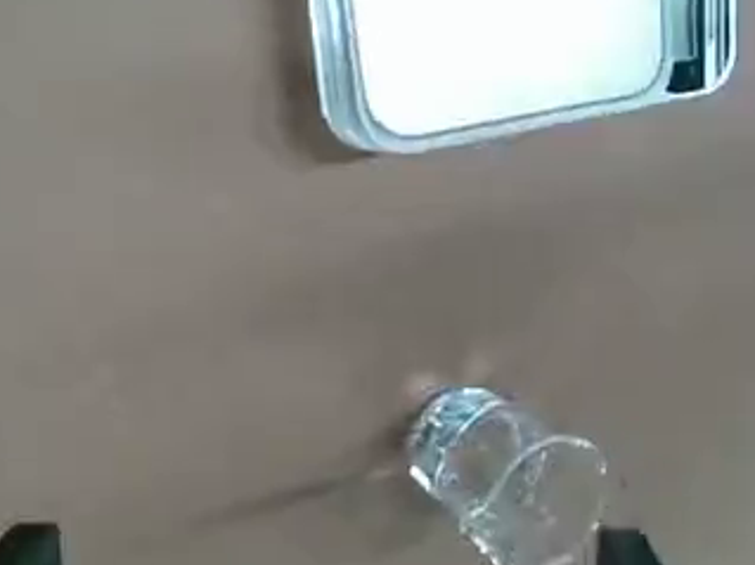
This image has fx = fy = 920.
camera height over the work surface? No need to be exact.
The camera is at 13 in.
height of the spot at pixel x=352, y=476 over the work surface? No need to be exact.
Its height is 0 in.
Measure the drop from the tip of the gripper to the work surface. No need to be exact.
The tips are 8 in up.
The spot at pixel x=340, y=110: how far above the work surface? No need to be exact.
It's 1 in up.
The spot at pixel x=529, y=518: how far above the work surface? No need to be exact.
Its height is 2 in.
